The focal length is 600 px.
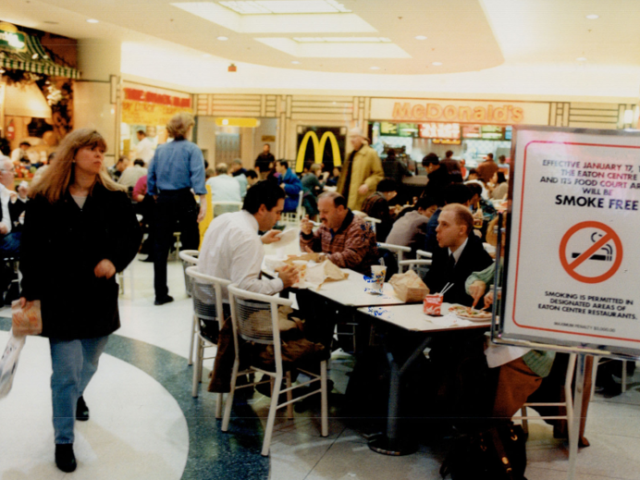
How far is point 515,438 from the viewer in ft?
8.66

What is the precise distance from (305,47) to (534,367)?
8624 mm

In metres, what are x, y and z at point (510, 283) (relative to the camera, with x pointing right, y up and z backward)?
(0.60, -0.14, -1.89)

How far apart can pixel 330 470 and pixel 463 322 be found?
3.01 ft

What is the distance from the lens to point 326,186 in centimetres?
1385

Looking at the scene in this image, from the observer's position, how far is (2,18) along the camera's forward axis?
474 cm

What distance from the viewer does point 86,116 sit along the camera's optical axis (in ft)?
21.8

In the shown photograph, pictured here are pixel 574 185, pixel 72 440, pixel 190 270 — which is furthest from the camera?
pixel 190 270

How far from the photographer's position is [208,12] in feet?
24.4

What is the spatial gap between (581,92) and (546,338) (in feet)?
41.6

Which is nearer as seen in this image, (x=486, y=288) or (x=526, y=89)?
(x=486, y=288)

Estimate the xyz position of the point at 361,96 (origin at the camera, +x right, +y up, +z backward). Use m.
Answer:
(0.99, 3.45, -14.54)

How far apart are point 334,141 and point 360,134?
8.47 meters

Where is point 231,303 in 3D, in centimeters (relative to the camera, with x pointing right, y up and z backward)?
(-44, -32, -300)

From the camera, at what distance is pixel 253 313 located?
2921 millimetres

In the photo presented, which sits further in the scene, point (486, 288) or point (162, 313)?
point (162, 313)

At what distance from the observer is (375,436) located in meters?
3.12

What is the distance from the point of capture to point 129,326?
16.3 ft

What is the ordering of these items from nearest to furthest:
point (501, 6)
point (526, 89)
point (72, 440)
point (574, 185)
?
point (574, 185) → point (72, 440) → point (501, 6) → point (526, 89)

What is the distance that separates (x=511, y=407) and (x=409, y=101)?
40.1ft

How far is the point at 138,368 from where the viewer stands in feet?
13.2

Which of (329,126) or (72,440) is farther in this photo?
(329,126)

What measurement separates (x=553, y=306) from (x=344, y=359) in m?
2.68
